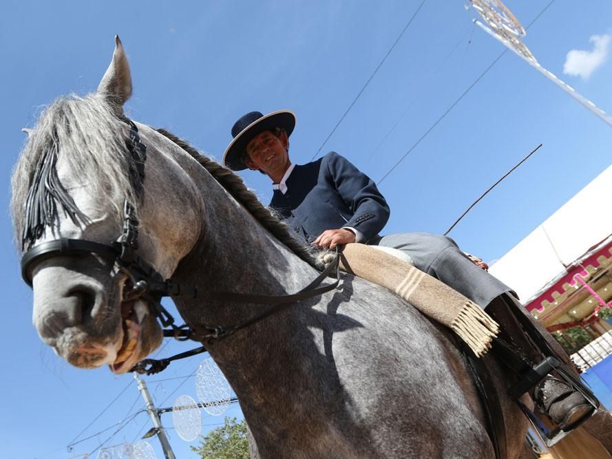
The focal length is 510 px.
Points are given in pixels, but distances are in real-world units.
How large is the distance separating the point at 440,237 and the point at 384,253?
2.09 ft

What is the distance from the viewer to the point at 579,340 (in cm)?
2453

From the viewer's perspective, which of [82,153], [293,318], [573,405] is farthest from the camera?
[573,405]

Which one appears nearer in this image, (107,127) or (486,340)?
(107,127)

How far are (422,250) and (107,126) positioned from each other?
2.12 metres

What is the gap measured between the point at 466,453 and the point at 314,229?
6.31ft

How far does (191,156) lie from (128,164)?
2.34ft

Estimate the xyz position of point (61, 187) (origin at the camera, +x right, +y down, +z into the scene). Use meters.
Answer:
(-0.91, -0.16, 1.89)

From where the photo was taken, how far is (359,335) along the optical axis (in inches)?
93.8

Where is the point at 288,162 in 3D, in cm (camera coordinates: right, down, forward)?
(-14, -54, 407)

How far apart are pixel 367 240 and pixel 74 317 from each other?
2.07 metres

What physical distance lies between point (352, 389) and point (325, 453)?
28cm

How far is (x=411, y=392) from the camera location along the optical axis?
2271mm

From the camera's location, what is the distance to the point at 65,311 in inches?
64.7

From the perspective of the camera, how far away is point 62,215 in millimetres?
1836

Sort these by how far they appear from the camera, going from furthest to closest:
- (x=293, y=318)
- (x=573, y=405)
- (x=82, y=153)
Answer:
(x=573, y=405), (x=293, y=318), (x=82, y=153)

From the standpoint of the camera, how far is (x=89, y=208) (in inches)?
73.4

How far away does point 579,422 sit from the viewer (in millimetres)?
2944

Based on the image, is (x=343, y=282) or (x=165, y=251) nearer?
(x=165, y=251)

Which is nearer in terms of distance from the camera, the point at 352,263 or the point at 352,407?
the point at 352,407

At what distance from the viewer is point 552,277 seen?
1667 cm

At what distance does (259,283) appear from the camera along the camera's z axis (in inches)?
97.7

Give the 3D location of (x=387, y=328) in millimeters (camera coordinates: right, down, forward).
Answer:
(399, 487, 2501)
